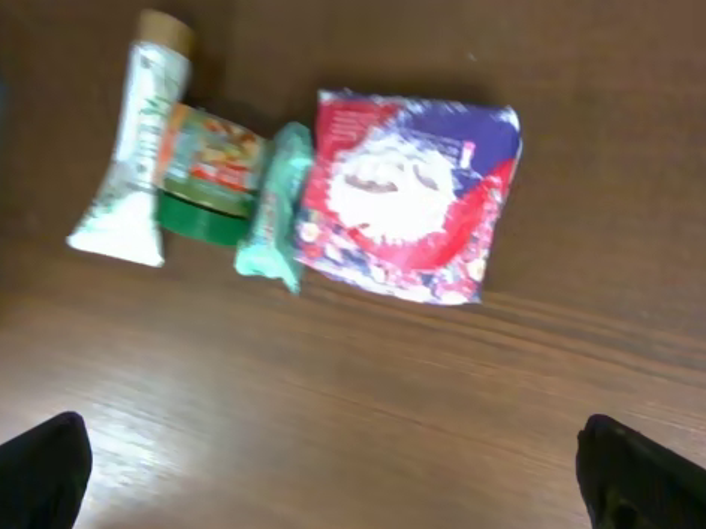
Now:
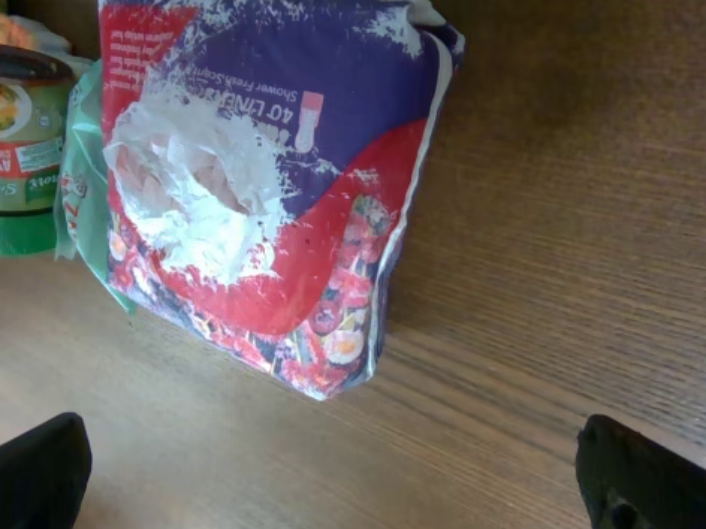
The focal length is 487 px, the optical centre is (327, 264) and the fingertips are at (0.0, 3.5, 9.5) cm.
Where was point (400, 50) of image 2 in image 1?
[513, 126]
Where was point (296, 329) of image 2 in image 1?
[451, 262]
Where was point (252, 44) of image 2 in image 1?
[436, 120]
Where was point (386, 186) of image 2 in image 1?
[502, 185]
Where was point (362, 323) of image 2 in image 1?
[487, 257]
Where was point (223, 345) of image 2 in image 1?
[391, 284]
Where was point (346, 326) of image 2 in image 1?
[481, 257]
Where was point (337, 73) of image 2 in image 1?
[482, 134]
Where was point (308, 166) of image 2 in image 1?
[467, 174]
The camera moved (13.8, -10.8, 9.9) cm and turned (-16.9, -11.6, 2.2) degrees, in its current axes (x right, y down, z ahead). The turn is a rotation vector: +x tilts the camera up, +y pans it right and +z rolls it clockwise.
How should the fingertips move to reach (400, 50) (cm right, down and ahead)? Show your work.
Match in image 1: (513, 126)
Lens distortion: small
Without the rotation = (513, 126) rotated by (16.9, 11.6, -2.2) degrees = (670, -91)
Shift in x = 670 - 400 = 270 px
Pixels from centre = 670 - 327 = 343 px
Depth = (focal length * move right - pixels from centre * move ahead) / shift = (487 * 13.8 - 343 * 9.9) / 270 = (6720.6 - 3395.7) / 270 = 3324.9 / 270 = 12.3 cm
Right of the camera = (x - centre x) * depth / focal length = (400 - 327) * 12.3 / 487 = 1.8 cm
Down from the camera = (y - centre y) * depth / focal length = (50 - 264) * 12.3 / 487 = -5.4 cm
From the fingertips = (right, down, depth) - fingertips = (1.8, -5.4, 12.3) - (0.0, 3.5, 9.5) = (1.8, -8.9, 2.8) cm
Would closing now pinch that exact spot? no
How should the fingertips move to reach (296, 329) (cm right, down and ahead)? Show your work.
Match in image 1: (451, 262)
Lens distortion: small
Without the rotation = (451, 262) rotated by (16.9, 11.6, -2.2) degrees = (570, 100)
Shift in x = 570 - 296 = 274 px
Pixels from centre = 570 - 327 = 243 px
Depth = (focal length * move right - pixels from centre * move ahead) / shift = (487 * 13.8 - 243 * 9.9) / 274 = (6720.6 - 2405.7) / 274 = 4314.9 / 274 = 15.7 cm
Right of the camera = (x - centre x) * depth / focal length = (296 - 327) * 15.7 / 487 = -1.0 cm
Down from the camera = (y - centre y) * depth / focal length = (329 - 264) * 15.7 / 487 = 2.1 cm
From the fingertips = (right, down, depth) - fingertips = (-1.0, 2.1, 15.7) - (0.0, 3.5, 9.5) = (-1.0, -1.4, 6.2) cm
Would closing now pinch that exact spot? no
